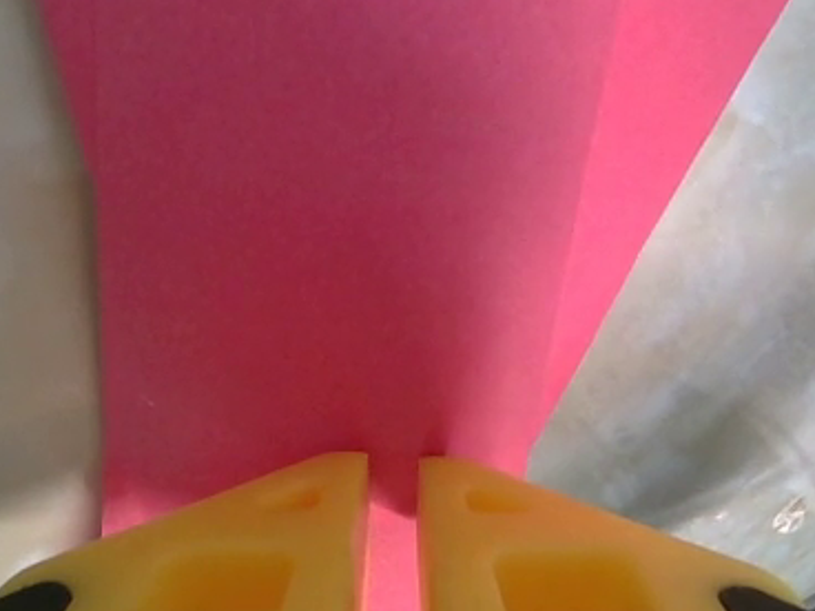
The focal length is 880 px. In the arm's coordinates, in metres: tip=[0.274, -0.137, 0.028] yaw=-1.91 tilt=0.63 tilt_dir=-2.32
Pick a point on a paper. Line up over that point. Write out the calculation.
Paper: pixel (410, 3)
Where the gripper would land: (386, 482)
Offset right in the image ≈ 0.008 m
Offset up in the image ≈ 0.054 m
Image right, in the arm's axes = (cos(yaw), sin(yaw)) = (cos(-1.91), sin(-1.91)) = (-0.333, -0.943)
Image up, in the arm's axes = (-sin(yaw), cos(yaw)) = (0.943, -0.333)
Move = offset right * image right + offset up * image up = 0.008 * (-0.333, -0.943) + 0.054 * (0.943, -0.333) = (0.048, -0.026) m
Goal = tip + move = (0.274, -0.137) + (0.048, -0.026) = (0.322, -0.163) m
Length of the move = sqrt(0.048^2 + (-0.026)^2) = 0.055 m
Lined up before moving (within 0.02 m)? 0.055 >= 0.02, so no
